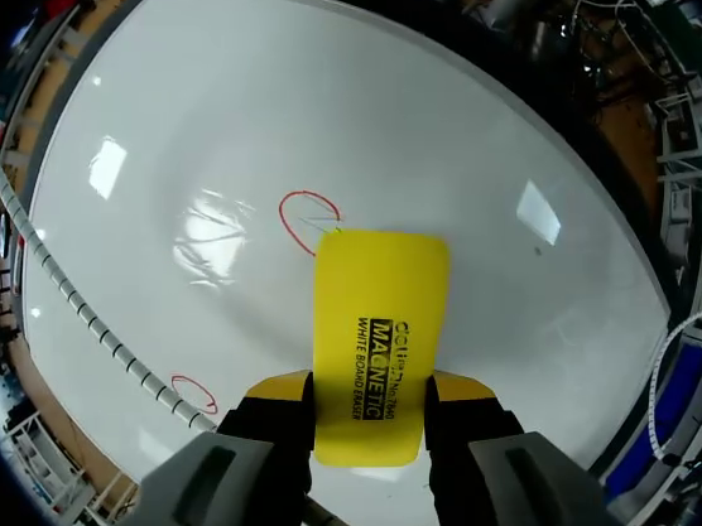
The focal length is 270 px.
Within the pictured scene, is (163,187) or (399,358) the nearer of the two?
(399,358)

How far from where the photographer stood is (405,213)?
0.151m

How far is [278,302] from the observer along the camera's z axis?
154 millimetres

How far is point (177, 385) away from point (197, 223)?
0.409 ft

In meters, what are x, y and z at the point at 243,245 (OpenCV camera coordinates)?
(-0.065, -0.010, 0.151)

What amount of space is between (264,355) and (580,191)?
26.6 cm

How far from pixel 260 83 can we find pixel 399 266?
0.510 ft

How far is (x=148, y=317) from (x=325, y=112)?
19.0cm

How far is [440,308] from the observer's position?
8.9cm

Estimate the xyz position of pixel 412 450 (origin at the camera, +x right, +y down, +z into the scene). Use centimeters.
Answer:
(2.4, 8.0, 9.1)

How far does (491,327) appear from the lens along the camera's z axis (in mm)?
157

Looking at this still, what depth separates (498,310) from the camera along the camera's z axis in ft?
0.512

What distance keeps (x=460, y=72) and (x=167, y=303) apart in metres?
0.263

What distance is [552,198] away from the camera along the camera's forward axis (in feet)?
0.492

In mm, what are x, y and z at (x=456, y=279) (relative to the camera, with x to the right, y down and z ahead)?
(64, 10, 154)

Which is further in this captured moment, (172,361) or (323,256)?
(172,361)

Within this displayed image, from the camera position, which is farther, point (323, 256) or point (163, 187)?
point (163, 187)

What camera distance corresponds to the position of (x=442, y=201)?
150mm

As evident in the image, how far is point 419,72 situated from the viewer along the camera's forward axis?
0.143m

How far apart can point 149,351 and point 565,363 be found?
0.341 metres

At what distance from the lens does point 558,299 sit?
0.512ft
